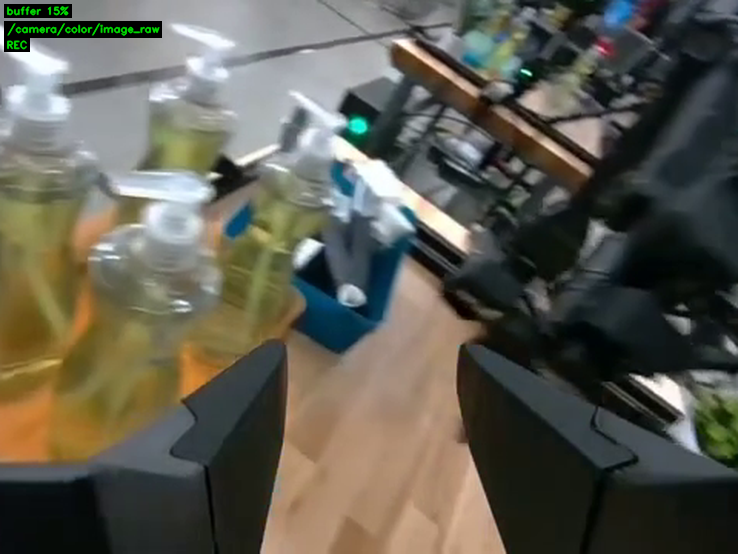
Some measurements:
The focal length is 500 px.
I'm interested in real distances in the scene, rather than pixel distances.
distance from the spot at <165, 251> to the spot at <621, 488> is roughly 0.21 m
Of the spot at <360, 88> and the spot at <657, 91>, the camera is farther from the spot at <360, 88>.
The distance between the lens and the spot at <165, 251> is 0.22 m.
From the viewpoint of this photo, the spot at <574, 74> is 1.91 m away.
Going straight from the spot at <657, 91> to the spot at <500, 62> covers 1.37 m.
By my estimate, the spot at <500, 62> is 1.81 m from the camera.
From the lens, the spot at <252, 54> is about 3.03 m away.
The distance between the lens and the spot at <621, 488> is 0.06 m.
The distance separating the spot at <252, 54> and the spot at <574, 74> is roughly 1.96 m.
